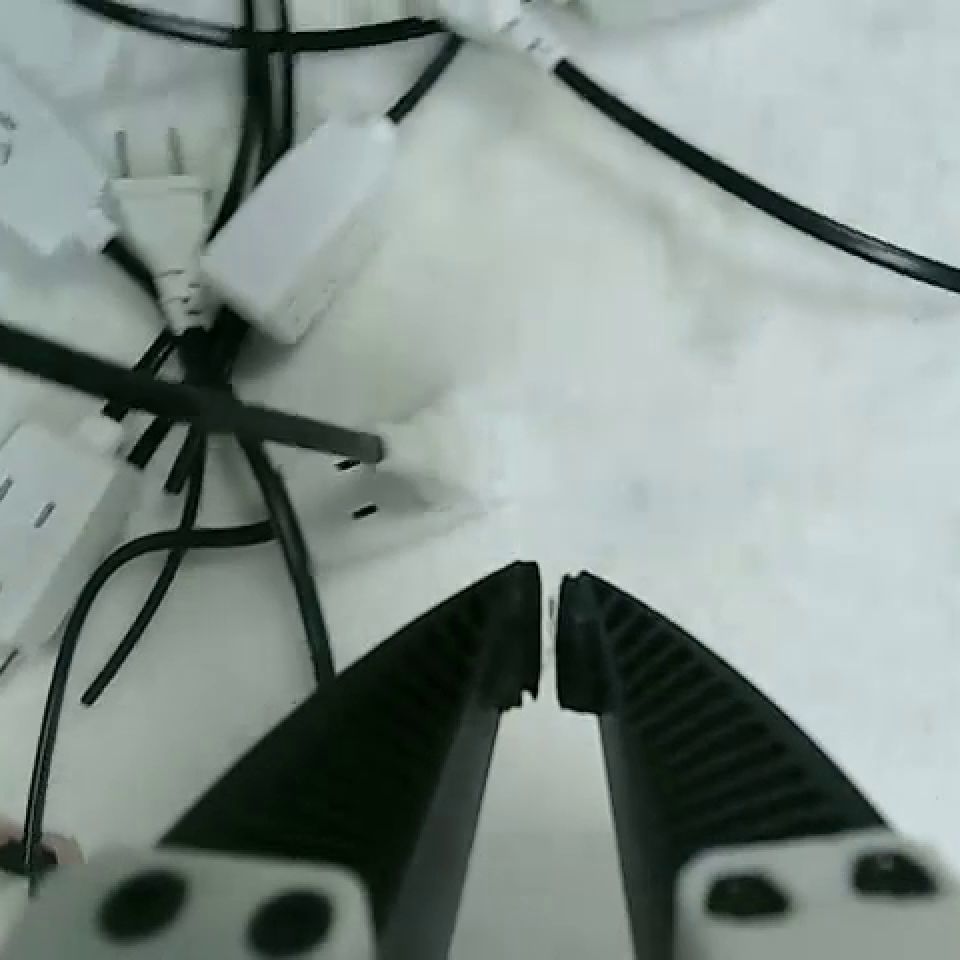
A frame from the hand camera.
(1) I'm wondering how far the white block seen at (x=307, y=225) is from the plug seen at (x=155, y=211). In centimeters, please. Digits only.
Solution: 5.2
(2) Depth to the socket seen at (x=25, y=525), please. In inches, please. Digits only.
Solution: 8.3
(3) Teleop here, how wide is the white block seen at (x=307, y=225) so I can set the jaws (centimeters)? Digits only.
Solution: 3.0
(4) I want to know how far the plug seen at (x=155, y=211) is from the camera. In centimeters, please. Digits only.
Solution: 22.6
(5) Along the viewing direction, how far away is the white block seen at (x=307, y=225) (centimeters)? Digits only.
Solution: 20.2
